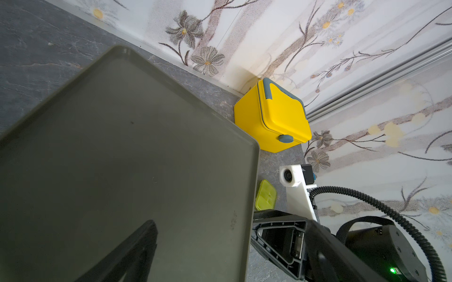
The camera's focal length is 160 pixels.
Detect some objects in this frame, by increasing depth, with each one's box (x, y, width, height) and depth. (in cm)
- gray tray: [0, 46, 259, 236], 12.8 cm
- yellow lunch box: [234, 78, 78, 75], 41.5 cm
- yellow-green plastic container: [255, 179, 22, 32], 48.5 cm

